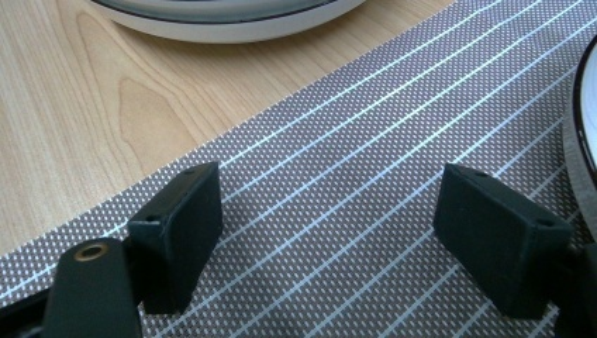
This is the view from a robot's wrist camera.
(1) In the actual world, the grey striped placemat at pixel [352, 141] is how far from the spot at [85, 302]?
[a] 8 in
[b] 4 in
Solution: [b] 4 in
(2) Work out whether the spot at [85, 302] or the grey striped placemat at pixel [352, 141] is the more distant one.
[a] the grey striped placemat at pixel [352, 141]
[b] the spot at [85, 302]
Solution: [a] the grey striped placemat at pixel [352, 141]
(3) Which of these two is further from the camera: the spot at [142, 123], the spot at [262, 271]?
[a] the spot at [142, 123]
[b] the spot at [262, 271]
Solution: [a] the spot at [142, 123]
